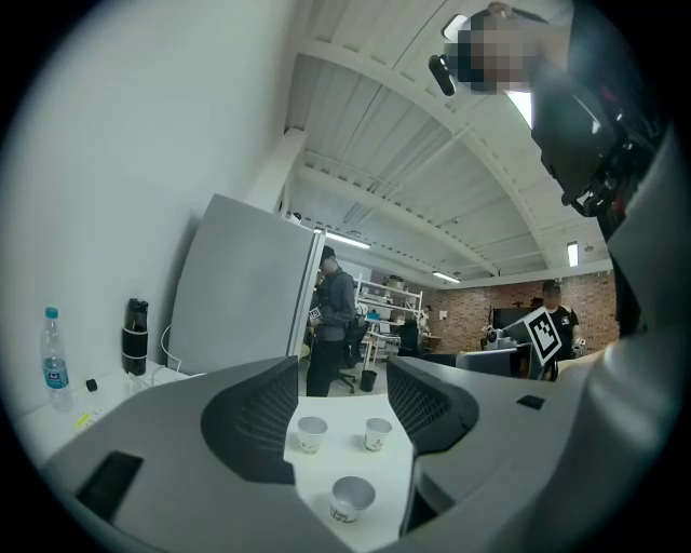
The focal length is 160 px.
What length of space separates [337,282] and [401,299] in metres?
3.61

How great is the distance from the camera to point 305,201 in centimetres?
287.7

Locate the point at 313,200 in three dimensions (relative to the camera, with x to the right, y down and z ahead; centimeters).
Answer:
(-57.1, -135.9, 281.0)

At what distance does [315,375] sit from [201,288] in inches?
48.64

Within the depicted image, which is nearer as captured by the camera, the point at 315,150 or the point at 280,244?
the point at 280,244

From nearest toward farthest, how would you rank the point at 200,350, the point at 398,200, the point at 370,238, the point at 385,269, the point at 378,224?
the point at 200,350
the point at 398,200
the point at 378,224
the point at 370,238
the point at 385,269

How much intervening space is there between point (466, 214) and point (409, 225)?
38.79 inches

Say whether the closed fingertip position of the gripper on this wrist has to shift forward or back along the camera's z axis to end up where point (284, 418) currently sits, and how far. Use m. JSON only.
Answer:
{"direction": "back", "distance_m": 0.039}

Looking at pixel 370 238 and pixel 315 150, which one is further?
pixel 370 238

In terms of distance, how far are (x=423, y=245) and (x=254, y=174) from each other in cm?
355.4

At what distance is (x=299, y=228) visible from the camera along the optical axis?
0.74m

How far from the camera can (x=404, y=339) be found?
2.98 m

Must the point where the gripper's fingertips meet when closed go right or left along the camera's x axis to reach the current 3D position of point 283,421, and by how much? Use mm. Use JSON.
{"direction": "left", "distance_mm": 42}

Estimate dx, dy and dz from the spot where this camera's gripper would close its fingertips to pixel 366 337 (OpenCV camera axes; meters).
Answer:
(0.355, 1.008, 2.538)

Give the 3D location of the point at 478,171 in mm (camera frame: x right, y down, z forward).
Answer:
(1606, -1245, 1443)

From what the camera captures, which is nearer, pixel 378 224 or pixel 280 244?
pixel 280 244

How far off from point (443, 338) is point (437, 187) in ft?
15.38

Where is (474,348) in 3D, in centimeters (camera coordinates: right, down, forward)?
(369.4, 210.5, 372.9)

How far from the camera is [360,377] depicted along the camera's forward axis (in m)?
2.59

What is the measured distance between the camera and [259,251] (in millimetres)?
643

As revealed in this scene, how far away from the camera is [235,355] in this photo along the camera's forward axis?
1.818 feet

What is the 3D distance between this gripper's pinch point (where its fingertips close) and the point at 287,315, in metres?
0.64

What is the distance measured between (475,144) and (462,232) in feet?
6.78

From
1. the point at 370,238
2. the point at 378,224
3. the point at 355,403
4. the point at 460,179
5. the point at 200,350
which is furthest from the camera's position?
the point at 370,238

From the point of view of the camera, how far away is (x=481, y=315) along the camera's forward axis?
3.80 m

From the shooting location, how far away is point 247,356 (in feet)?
1.89

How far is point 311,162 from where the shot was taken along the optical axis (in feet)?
6.45
